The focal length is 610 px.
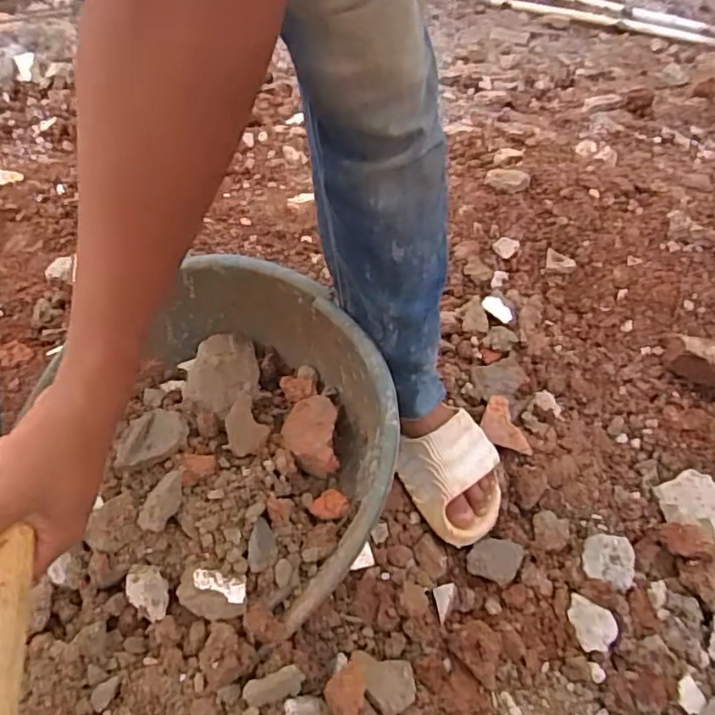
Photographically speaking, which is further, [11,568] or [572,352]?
[572,352]

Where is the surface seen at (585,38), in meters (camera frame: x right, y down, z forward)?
(0.776, -1.080, 2.152)

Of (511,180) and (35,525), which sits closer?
(35,525)

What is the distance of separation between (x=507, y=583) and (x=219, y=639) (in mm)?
346

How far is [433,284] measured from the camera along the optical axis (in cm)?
64.9

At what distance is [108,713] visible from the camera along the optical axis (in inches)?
22.01

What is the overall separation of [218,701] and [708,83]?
2.04 meters

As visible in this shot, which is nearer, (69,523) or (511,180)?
(69,523)

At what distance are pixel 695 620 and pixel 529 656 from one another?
21.9cm

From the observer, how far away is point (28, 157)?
131.9 centimetres

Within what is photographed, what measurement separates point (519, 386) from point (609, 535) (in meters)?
0.23

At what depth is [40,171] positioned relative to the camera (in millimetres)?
1273

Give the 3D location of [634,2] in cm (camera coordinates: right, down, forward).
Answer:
(105.4, -135.0, 242.4)

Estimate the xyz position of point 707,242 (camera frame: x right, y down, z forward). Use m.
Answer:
(0.640, -0.207, 1.137)

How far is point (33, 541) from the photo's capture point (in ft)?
1.15

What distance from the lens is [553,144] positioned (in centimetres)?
141.8

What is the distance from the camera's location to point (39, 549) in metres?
0.35

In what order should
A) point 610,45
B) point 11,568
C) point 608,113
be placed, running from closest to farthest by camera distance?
point 11,568 < point 608,113 < point 610,45

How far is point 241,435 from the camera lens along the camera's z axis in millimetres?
679

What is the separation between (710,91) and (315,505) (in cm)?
177.1

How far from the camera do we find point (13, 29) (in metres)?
1.64

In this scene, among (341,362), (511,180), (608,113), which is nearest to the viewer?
(341,362)

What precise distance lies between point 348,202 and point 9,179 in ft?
3.12
